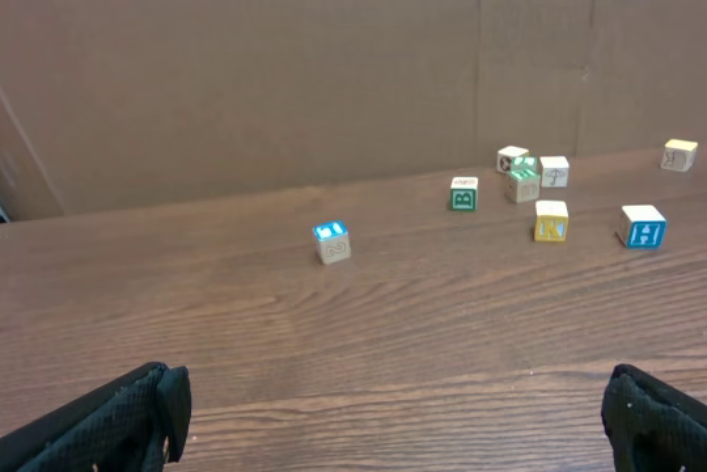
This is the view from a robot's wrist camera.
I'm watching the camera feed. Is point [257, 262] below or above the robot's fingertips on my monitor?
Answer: above
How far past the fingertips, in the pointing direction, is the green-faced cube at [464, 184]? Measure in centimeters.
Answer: ~41.0 centimeters
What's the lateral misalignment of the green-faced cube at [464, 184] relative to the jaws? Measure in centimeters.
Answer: right 9.9 centimeters
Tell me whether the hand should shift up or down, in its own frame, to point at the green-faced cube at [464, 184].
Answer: down
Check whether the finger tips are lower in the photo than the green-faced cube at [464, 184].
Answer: yes
